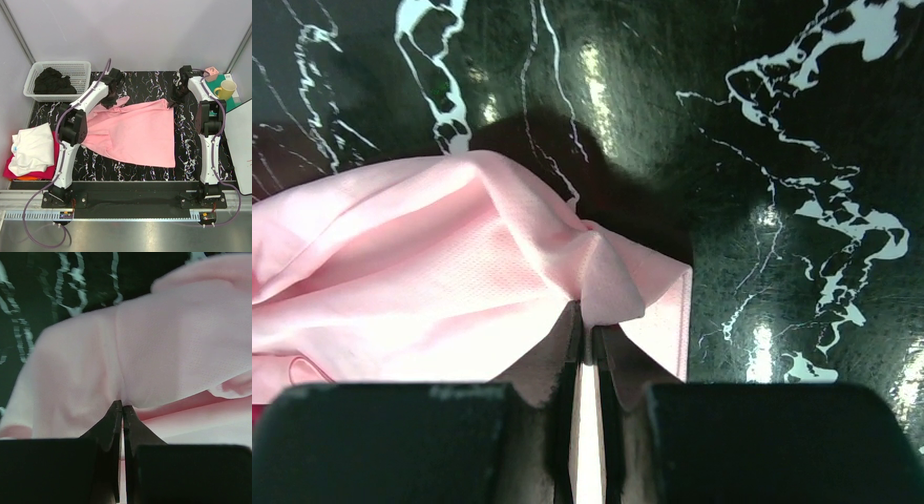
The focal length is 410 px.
What distance separates pixel (302, 60) from the camera? Give it in m.
0.151m.

How far apart are pixel (741, 230) and pixel (588, 214) in real space, point to point? Give it in m.
0.052m.

Looking at this photo, what's the depth of pixel (427, 188)? Give it in m.
0.158m.

Let me check the distance from pixel (830, 131) to pixel (521, 60). Give it in m.
0.086m.

